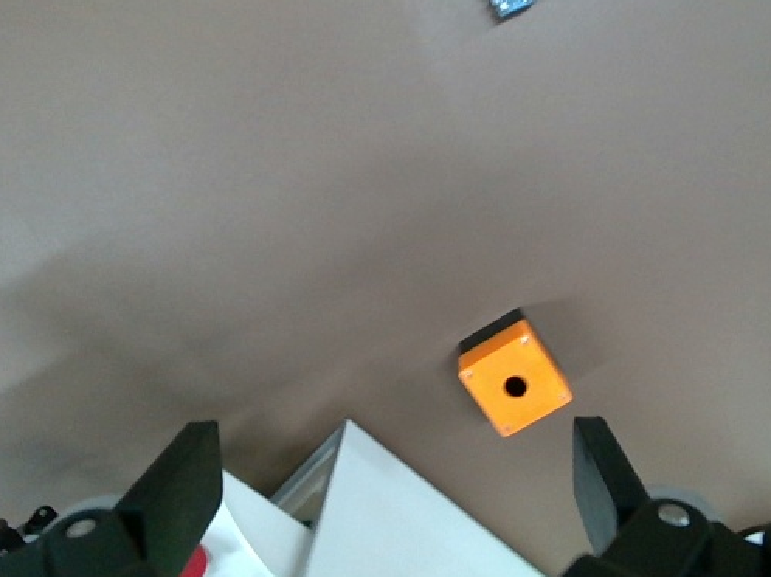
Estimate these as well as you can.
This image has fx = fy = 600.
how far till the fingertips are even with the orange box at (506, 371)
around 348 mm

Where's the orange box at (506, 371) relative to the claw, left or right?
right

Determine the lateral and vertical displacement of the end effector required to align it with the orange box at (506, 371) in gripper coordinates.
75 mm to the right, then 121 mm down

